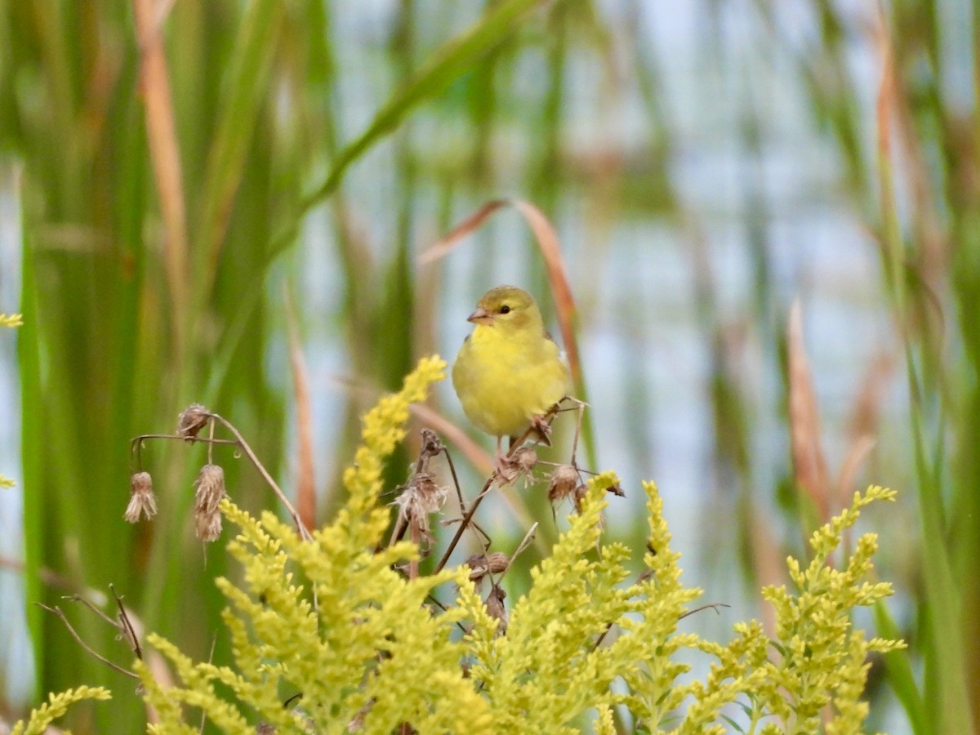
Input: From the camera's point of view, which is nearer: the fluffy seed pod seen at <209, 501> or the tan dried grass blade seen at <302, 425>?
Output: fluffy seed pod
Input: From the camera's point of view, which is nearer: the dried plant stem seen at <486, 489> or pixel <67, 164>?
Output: dried plant stem seen at <486, 489>
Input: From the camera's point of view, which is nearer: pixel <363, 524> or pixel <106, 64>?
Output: pixel <363, 524>
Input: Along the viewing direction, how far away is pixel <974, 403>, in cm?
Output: 106.3
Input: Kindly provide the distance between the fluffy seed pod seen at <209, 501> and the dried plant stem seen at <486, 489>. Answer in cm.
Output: 11.3
